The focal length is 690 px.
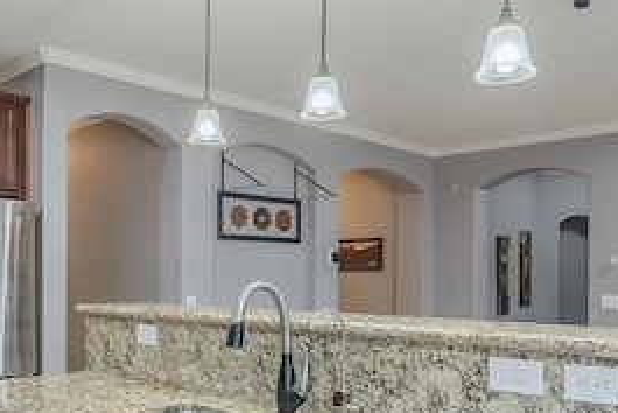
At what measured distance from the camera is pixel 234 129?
5428 mm

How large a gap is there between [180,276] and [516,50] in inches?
128

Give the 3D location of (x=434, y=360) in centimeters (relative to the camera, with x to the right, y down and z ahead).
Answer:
(33, 43, 190)

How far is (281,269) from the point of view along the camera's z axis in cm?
576

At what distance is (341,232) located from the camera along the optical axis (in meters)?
8.50

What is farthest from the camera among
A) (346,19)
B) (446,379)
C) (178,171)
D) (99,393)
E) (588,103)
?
(588,103)

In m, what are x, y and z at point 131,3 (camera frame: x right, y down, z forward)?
(-0.92, -1.03, 3.55)

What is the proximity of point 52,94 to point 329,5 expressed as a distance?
5.88 feet

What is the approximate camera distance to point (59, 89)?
4.23 metres

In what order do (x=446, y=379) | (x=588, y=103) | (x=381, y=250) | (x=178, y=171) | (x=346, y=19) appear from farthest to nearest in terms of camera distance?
1. (x=381, y=250)
2. (x=588, y=103)
3. (x=178, y=171)
4. (x=346, y=19)
5. (x=446, y=379)

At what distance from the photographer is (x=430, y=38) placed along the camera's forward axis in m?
4.24

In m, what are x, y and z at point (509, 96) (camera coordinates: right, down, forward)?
(1.51, -0.82, 5.71)

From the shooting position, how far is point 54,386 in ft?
8.29

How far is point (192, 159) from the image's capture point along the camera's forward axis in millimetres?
5050

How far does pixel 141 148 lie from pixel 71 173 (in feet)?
3.64

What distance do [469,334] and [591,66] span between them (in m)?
3.61

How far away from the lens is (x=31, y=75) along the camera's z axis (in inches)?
169

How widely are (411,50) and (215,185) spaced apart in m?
1.72

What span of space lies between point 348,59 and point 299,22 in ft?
2.45

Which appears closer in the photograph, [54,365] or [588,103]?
[54,365]

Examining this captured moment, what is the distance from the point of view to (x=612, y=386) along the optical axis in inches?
64.1

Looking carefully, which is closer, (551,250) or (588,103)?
(588,103)

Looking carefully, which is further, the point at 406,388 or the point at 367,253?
the point at 367,253
